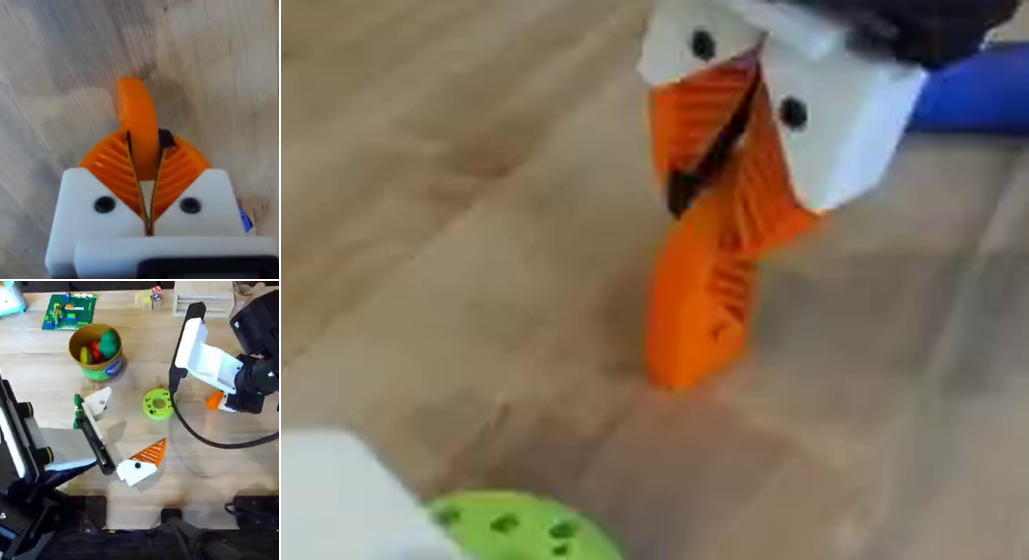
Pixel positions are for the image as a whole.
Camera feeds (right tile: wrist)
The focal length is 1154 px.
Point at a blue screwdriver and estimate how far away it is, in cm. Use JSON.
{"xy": [1011, 86], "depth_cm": 58.7}
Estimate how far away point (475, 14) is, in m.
0.783
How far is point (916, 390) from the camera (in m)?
0.449
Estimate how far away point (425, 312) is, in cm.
50.9
